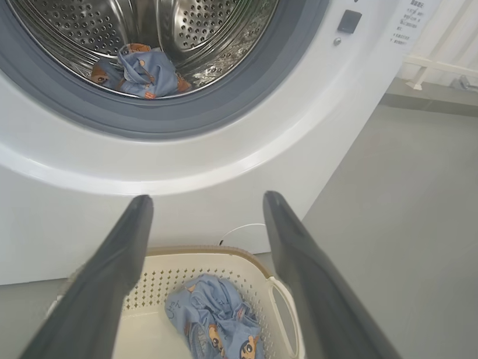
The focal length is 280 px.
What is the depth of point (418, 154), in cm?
112.4
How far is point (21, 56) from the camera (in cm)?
24.6
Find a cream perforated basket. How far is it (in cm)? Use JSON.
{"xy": [149, 343], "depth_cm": 44.1}
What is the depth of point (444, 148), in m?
1.216
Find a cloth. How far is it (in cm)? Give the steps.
Location: (208, 312)
Edges: (188, 344), (251, 308)
Span in the image = sqrt((251 - 188)**2 + (344 - 308)**2) = 73 px
Real span ~ 11.1 cm
Distance = focal length * real span / span in the image = 280 * 11.1 / 73 = 42.6 cm
